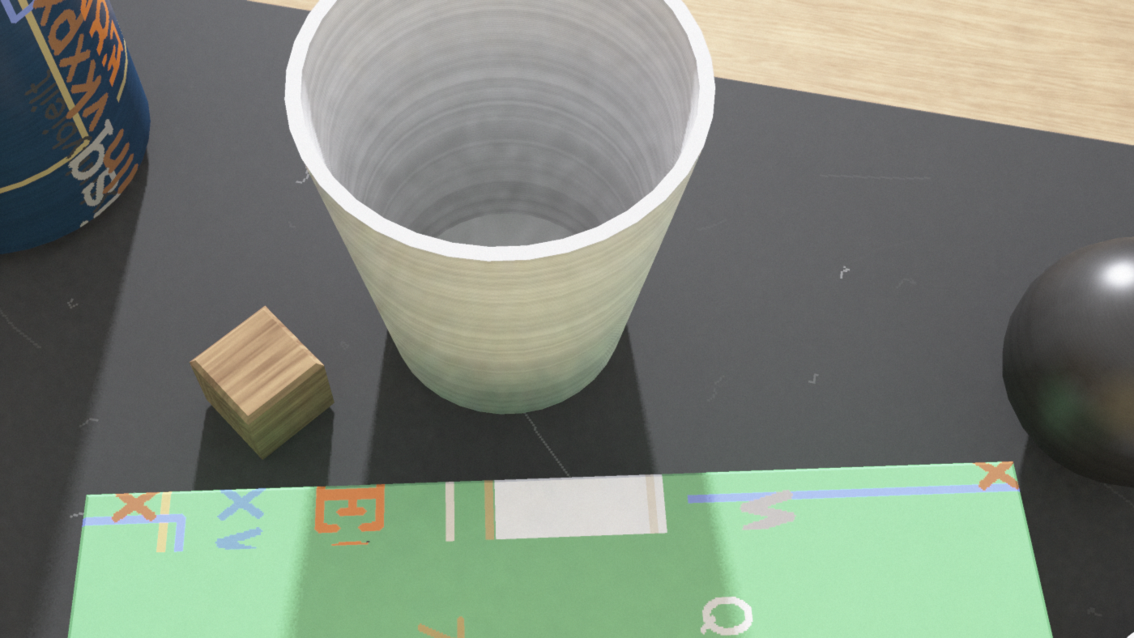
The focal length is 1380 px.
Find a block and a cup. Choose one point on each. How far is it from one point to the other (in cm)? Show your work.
Block: at (263, 381), depth: about 31.2 cm
Cup: at (500, 172), depth: about 34.5 cm
Offset across the image: about 7.3 cm
Depth offset = 34.5 - 31.2 = 3.3 cm
Distance = sqrt(offset across the image^2 + depth offset^2) = sqrt(7.3^2 + 3.3^2) = 8.0 cm
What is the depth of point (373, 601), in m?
0.27
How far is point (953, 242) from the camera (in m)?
0.36
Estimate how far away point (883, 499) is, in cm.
28.7
